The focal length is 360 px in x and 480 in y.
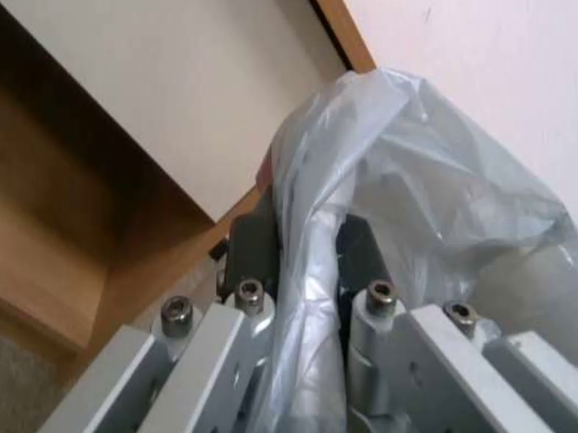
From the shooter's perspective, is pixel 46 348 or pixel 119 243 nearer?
pixel 46 348

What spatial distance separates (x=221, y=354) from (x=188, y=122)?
0.202 m

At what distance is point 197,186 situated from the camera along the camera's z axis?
0.286 metres

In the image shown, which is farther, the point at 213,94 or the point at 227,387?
the point at 213,94

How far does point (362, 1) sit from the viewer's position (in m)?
0.543

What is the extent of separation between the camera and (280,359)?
0.317ft

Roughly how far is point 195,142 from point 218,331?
0.200 m

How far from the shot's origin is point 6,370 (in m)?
0.364

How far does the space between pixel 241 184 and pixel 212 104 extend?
5.7 cm

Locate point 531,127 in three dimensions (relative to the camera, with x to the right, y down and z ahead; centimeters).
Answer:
(44.4, -12.4, 68.6)

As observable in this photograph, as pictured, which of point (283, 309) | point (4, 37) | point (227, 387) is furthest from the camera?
point (4, 37)

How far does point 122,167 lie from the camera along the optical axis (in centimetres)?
55.0

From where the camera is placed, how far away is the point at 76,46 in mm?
221

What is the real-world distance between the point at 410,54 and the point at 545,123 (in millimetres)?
297

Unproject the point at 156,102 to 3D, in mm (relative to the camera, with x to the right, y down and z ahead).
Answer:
(-93, -60, 245)

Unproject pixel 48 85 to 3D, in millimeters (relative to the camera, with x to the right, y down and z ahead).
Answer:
(-343, -141, 488)

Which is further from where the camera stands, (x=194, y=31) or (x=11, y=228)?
(x=11, y=228)

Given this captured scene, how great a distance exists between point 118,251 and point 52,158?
0.410ft

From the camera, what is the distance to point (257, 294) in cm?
9.7

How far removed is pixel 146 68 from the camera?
233 millimetres

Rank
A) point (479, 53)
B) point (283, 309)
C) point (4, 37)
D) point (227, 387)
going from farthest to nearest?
point (479, 53) → point (4, 37) → point (283, 309) → point (227, 387)

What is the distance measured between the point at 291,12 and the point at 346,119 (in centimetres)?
12.4

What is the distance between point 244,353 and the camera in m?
0.089
